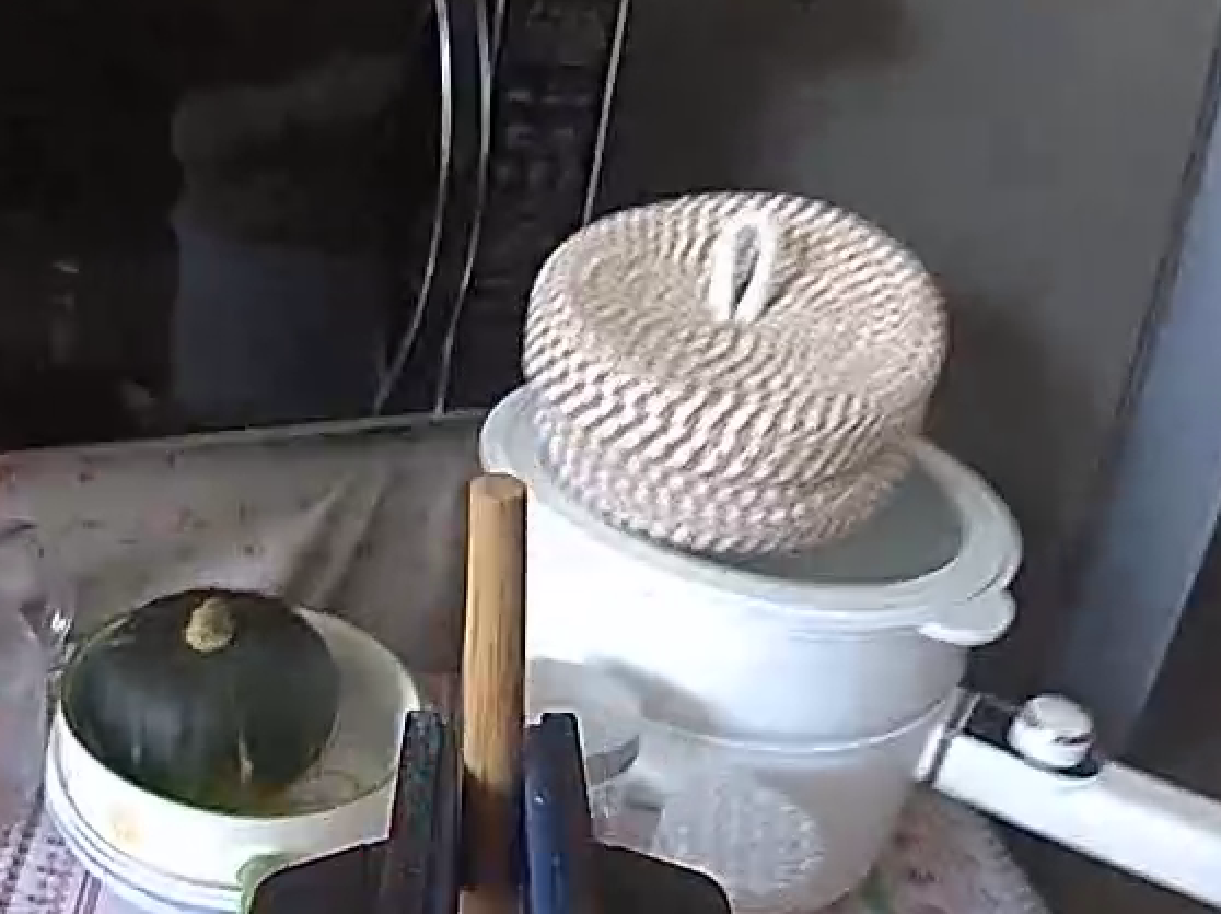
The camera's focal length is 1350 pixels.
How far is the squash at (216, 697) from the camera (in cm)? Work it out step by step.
Physical size ≈ 10.6 cm
Endpoints: (83, 649), (326, 737)
Size in pixels = √((326 - 83)² + (737 - 649)²) = 258 px
Depth = focal length × physical size / size in pixels = 1350 × 10.6 / 258 = 55.5 cm
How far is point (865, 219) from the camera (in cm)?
78.5
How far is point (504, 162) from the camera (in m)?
0.68
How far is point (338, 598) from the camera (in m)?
0.76
